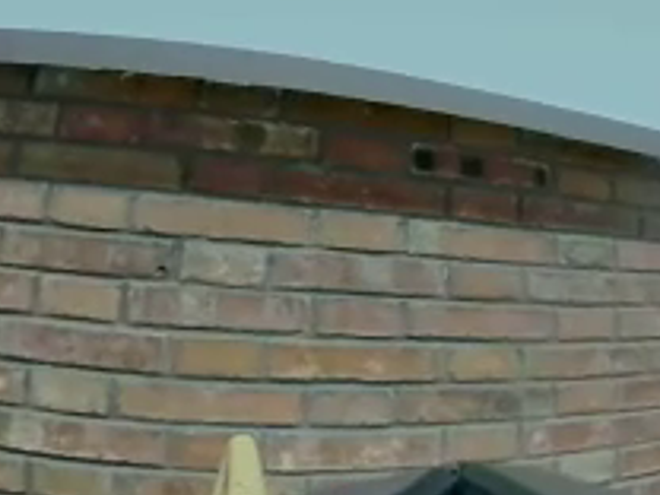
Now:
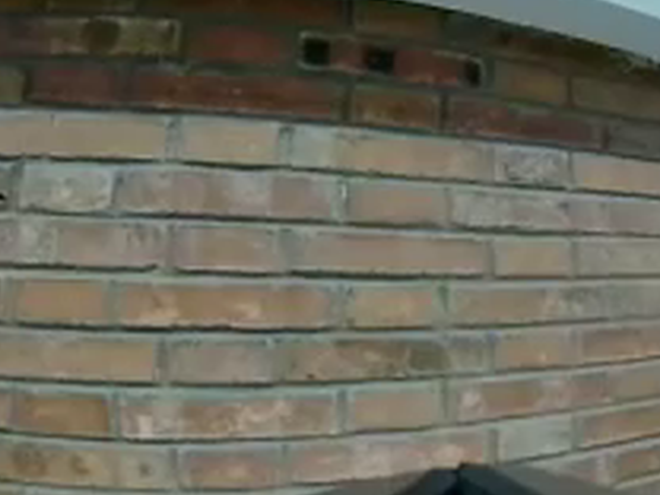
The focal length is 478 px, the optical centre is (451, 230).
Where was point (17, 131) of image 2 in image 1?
[176, 213]
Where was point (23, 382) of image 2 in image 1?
[180, 425]
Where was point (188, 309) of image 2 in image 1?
[327, 365]
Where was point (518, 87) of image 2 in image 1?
[575, 187]
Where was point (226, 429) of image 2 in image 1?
[352, 462]
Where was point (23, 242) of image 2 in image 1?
[184, 308]
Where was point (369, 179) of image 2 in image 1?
[465, 262]
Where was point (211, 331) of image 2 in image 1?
[344, 383]
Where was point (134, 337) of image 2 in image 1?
[282, 388]
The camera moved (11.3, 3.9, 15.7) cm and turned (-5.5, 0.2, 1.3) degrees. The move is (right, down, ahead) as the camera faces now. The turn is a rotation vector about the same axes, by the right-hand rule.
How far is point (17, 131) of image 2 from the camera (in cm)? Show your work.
Same point in image 1: (176, 213)
Lens distortion: too large to triangulate
Depth ≈ 41.1 cm
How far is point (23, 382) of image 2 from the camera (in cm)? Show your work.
Same point in image 1: (180, 425)
Lens distortion: too large to triangulate
Depth ≈ 39.4 cm
